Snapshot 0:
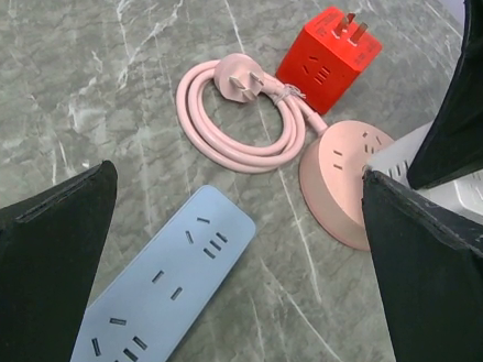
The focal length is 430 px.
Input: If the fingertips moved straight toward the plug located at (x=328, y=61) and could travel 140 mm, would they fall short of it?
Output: Yes
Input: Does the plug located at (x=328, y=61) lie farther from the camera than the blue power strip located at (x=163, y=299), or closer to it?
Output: Farther
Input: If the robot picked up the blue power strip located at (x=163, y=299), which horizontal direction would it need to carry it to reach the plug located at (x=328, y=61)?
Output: Right
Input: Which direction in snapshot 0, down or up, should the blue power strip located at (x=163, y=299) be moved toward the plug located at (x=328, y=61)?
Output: Up
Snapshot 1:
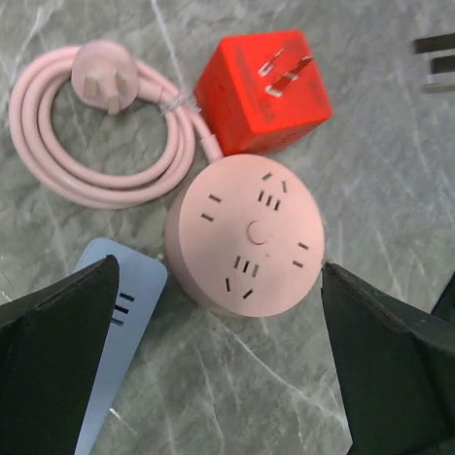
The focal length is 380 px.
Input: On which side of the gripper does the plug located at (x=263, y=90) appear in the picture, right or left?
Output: Right
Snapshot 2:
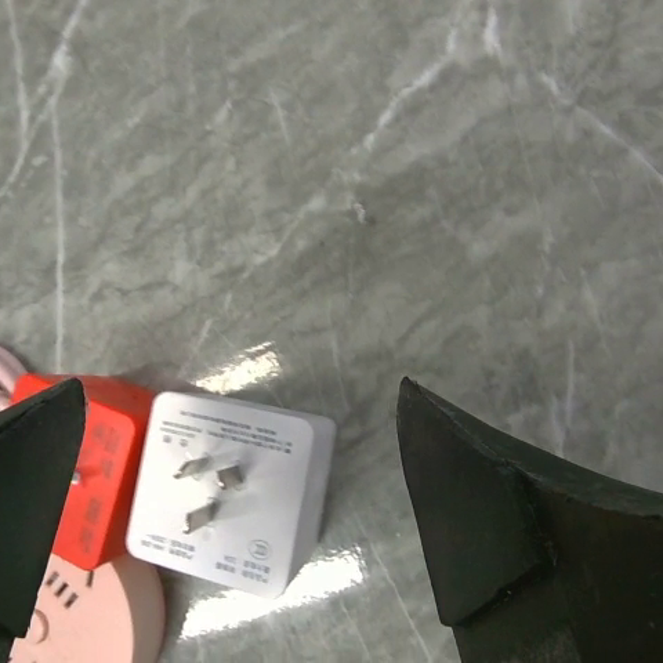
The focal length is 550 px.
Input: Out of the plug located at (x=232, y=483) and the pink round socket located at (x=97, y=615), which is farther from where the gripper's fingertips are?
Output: The pink round socket
